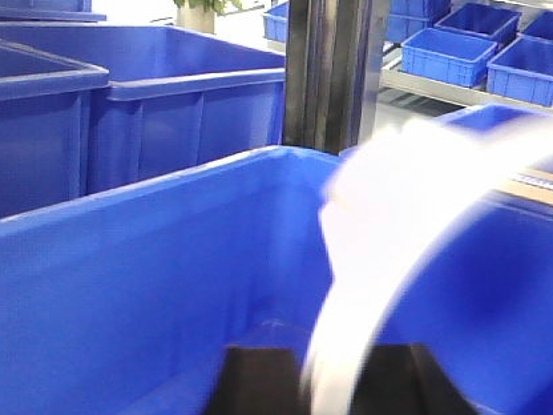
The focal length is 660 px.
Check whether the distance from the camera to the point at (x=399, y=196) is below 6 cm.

no

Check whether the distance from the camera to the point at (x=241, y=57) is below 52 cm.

no

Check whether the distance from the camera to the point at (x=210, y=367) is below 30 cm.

no

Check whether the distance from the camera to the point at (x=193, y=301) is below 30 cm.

no

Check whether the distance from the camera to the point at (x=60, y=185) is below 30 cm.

no

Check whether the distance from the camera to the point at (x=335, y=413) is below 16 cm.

yes

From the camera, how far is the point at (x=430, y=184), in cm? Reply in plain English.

Relative to the camera, the point at (x=430, y=184) sits at a depth of 12.4 cm.

